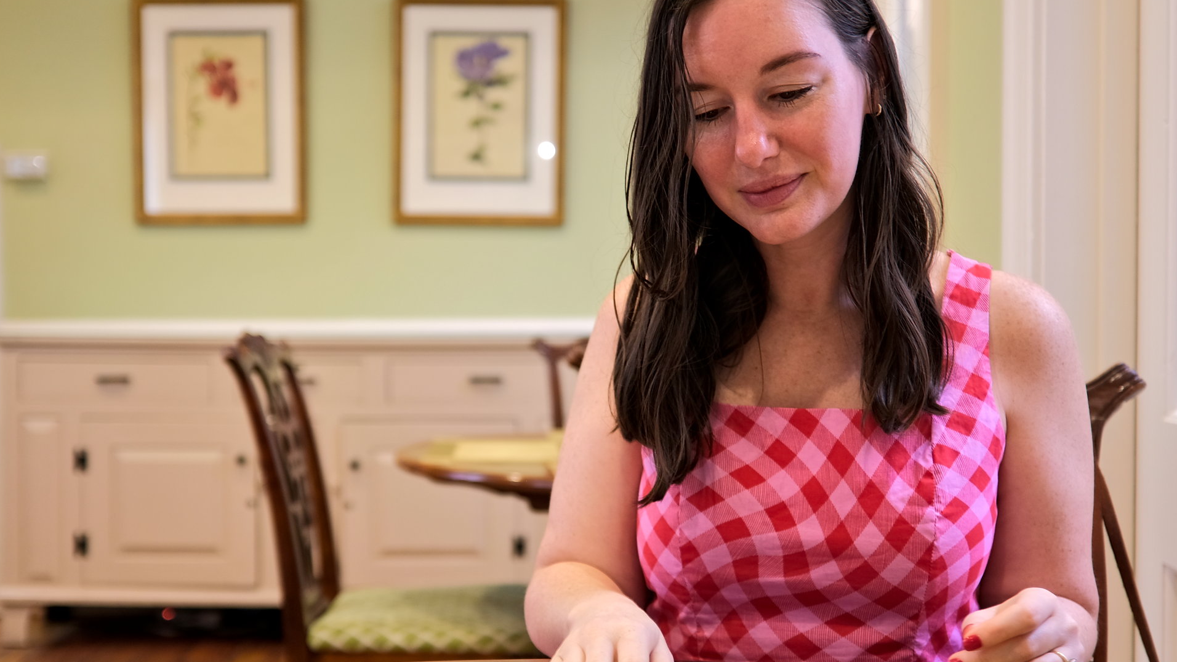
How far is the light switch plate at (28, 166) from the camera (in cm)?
461.3
